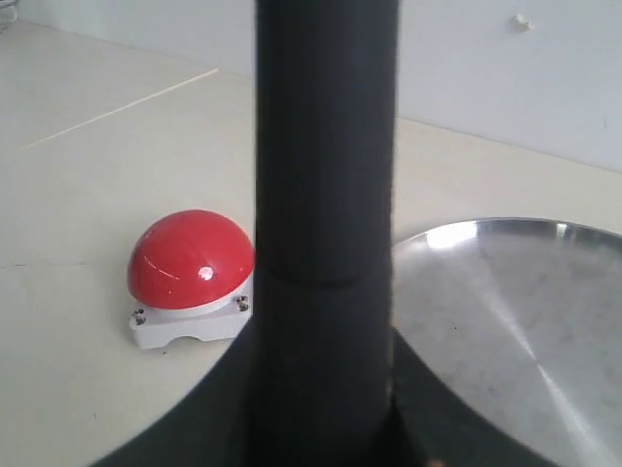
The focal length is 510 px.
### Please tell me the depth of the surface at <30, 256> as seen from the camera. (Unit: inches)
The camera is 18.7 in from the surface at <30, 256>.

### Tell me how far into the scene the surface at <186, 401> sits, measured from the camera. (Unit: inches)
That's 3.2 in.

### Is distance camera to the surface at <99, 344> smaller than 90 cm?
Yes

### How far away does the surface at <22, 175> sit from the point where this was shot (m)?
About 0.608 m from the camera.

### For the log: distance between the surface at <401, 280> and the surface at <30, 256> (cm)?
About 33.8 cm.

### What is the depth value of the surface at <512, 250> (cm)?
Around 38.9 cm.

